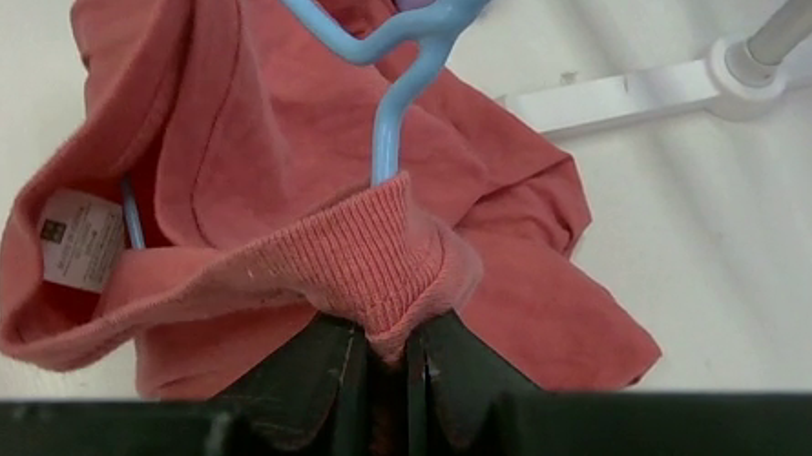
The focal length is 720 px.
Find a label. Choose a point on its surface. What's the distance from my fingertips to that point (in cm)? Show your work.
Where the fingertips would meet: pixel (388, 284), depth ≈ 14.9 cm
Label: pixel (79, 230), depth ≈ 18.6 cm
Forward = object depth - fingertip depth = 18.6 - 14.9 = 3.7 cm
Right of the fingertips ≈ -8.0 cm
Down from the fingertips ≈ -0.8 cm
Total distance = sqrt(forward^2 + right^2 + down^2) = sqrt(3.7^2 + (-8.0)^2 + (-0.8)^2) = 8.9 cm
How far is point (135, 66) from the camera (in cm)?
17.0
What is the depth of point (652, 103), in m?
0.473
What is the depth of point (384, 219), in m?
0.107
